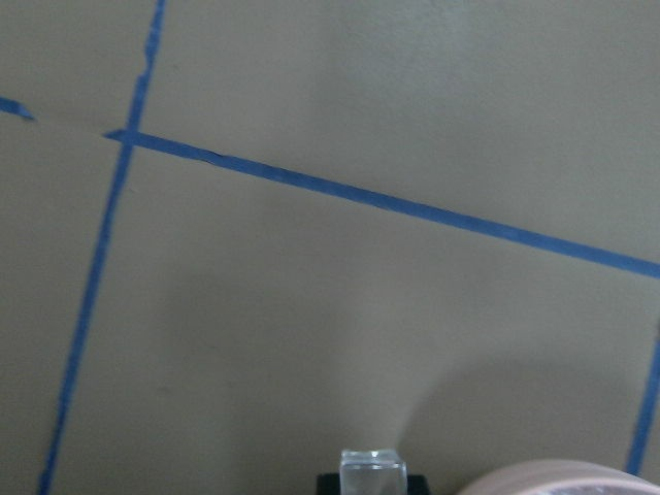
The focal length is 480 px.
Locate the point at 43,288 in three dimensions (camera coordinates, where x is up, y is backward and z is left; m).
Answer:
(-0.031, -0.351, 0.212)

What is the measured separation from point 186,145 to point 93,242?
0.324 ft

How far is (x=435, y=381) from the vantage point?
339 mm

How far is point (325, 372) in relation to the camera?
13.48 inches

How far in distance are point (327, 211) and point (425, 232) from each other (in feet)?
0.235

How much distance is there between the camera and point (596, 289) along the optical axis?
335 mm

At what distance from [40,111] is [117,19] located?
89 millimetres

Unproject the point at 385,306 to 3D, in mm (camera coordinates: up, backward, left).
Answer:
(-44, -341, -39)

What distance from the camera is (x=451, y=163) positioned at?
0.340 meters

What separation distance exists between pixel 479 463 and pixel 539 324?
107 mm

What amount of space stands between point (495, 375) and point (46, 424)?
32.9cm

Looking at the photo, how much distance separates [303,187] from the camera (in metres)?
0.344

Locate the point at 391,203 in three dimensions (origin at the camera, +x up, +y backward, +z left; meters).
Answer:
(0.030, -0.341, -0.043)

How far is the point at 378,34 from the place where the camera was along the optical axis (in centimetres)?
34.3

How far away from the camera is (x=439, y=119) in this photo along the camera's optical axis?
0.340m

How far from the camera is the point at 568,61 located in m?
0.337

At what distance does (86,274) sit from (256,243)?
0.419 feet

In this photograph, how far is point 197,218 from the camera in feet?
1.139
